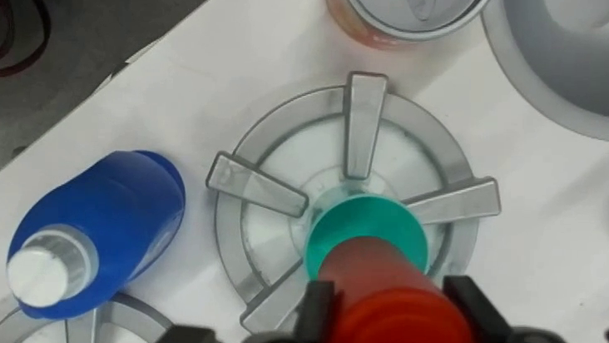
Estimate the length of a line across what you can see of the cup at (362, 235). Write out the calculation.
Physical size ≈ 4.5 cm
Endpoints: (306, 239), (425, 231)
Apparent size = √((425 − 306)² + (239 − 231)²) = 119 px
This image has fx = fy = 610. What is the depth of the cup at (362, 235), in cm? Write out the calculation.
Distance = focal length × physical size ÷ apparent size = 610 × 4.5 ÷ 119 = 23.1 cm
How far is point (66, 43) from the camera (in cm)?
71.6
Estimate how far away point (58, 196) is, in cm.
21.8
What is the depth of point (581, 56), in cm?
33.2
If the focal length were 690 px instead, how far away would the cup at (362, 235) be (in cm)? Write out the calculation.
Distance = focal length × physical size ÷ apparent size = 690 × 4.5 ÷ 119 = 26.1 cm
